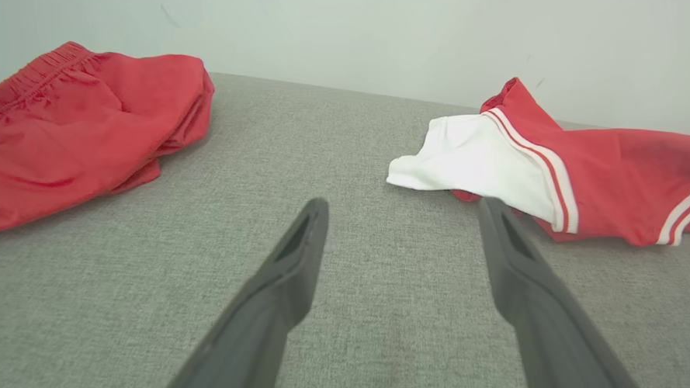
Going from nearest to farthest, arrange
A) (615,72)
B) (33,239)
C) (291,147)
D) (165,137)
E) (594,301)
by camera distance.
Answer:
(594,301), (33,239), (165,137), (291,147), (615,72)

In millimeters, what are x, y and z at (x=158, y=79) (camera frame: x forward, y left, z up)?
(310, 142, 88)

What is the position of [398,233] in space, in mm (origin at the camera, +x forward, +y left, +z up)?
(232, -34, -25)

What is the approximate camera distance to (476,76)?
577 millimetres

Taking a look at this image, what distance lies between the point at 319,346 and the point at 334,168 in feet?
0.457

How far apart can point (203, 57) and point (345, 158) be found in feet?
1.381

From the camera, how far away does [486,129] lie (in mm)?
283

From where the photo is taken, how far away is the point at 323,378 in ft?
0.551

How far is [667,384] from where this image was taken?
163 millimetres

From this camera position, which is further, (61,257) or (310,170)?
(310,170)

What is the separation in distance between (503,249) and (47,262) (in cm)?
23.3

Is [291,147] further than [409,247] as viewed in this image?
Yes

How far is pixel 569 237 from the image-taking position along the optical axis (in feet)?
0.741

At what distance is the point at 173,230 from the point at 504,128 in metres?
0.241

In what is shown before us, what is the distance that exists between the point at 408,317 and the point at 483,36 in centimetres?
50.1

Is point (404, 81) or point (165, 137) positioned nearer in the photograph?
point (165, 137)

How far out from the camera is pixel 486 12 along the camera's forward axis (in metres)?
0.528

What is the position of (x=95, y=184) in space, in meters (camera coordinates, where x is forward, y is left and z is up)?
(0.237, 0.144, 0.006)

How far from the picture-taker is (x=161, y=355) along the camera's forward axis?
0.175m

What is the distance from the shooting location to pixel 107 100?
300mm

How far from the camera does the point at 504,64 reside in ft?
1.848

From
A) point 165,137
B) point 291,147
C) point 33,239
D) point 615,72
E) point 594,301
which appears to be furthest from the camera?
point 615,72

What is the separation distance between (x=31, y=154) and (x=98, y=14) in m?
0.459
